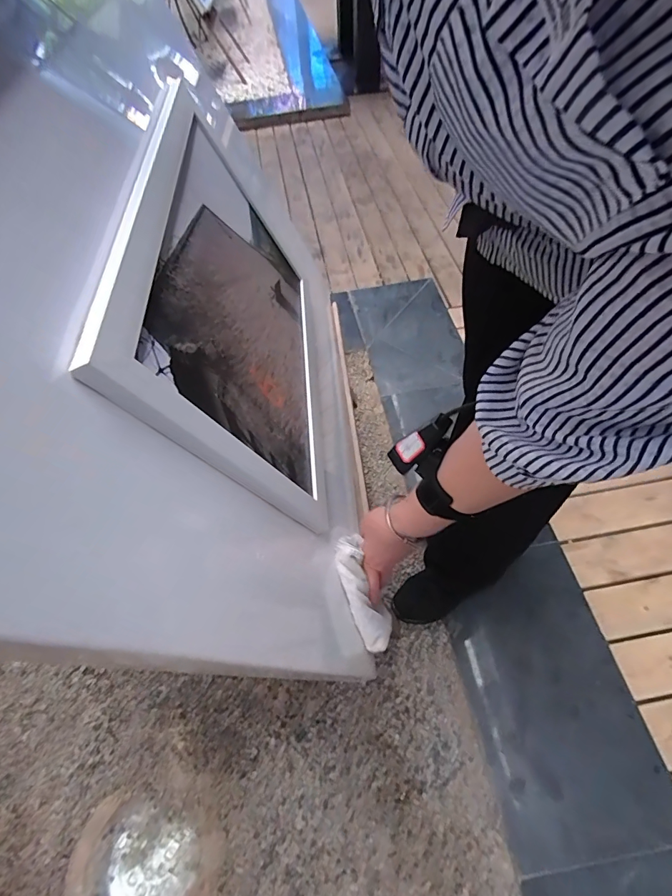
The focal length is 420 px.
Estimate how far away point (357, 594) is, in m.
0.493
